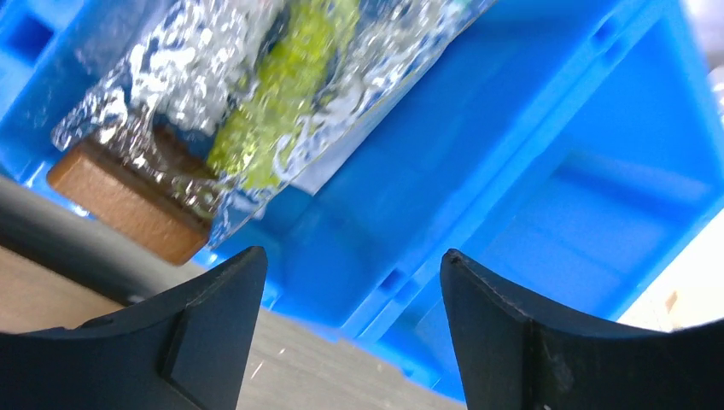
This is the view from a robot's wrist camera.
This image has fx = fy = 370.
Which has more distance from the camera: the point at (405, 161) or the point at (637, 157)?
The point at (637, 157)
Which has more distance from the camera: the point at (664, 112) or the point at (54, 117)?
The point at (664, 112)
Which has more distance from the camera: the point at (459, 128) or the point at (316, 392)?
The point at (316, 392)
From where this photo was taken, how far away is the point at (347, 162)?
246 mm
If you measured straight from the point at (316, 392) to the point at (54, 117) with a ruler, what would you get?
282 mm
